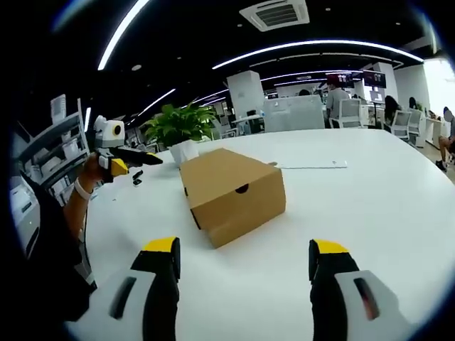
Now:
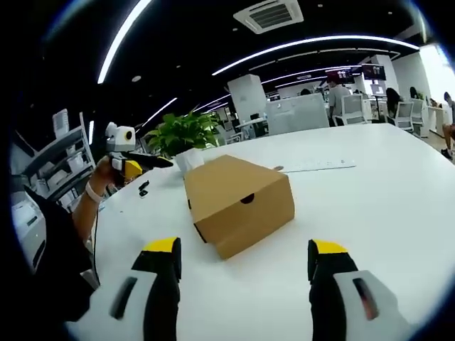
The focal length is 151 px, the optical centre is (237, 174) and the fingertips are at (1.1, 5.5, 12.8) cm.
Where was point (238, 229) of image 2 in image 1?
[232, 217]
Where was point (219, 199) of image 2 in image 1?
[215, 188]
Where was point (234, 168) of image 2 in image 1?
[229, 160]
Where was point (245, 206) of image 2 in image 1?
[240, 195]
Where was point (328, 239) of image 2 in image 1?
[327, 237]
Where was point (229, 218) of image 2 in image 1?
[223, 206]
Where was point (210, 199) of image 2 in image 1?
[206, 187]
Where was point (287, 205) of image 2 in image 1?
[279, 198]
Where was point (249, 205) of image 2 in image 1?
[243, 195]
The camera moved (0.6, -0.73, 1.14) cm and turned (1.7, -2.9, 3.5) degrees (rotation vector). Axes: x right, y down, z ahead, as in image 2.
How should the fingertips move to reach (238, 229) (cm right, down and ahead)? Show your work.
In image 1: (232, 217)
Lens distortion: small
Corrected for the turn = (232, 217) rotated by (-1.7, 2.9, -3.5) degrees = (242, 222)
Shift in y = 222 - 229 = -7 px, too small to triangulate
Depth: about 21.3 cm
Right of the camera: about 0.1 cm
Down from the camera: about 8.1 cm
Offset = (right, down, depth) - fingertips = (0.1, 8.1, 21.3) - (1.1, 5.5, 12.8) = (-1.0, 2.6, 8.5) cm
Between the fingers? no
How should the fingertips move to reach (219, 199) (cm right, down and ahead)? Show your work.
In image 1: (215, 188)
Lens distortion: small
Corrected for the turn = (215, 188) rotated by (-1.7, 2.9, -3.5) degrees = (224, 194)
Shift in x = 224 - 219 = 5 px, too small to triangulate
Depth: about 22.5 cm
Right of the camera = (x - centre x) * depth / focal length = (219 - 237) * 22.5 / 151 = -2.7 cm
Down from the camera = (y - centre y) * depth / focal length = (199 - 174) * 22.5 / 151 = 3.7 cm
Offset = (right, down, depth) - fingertips = (-2.7, 3.7, 22.5) - (1.1, 5.5, 12.8) = (-3.8, -1.8, 9.7) cm
Between the fingers? no
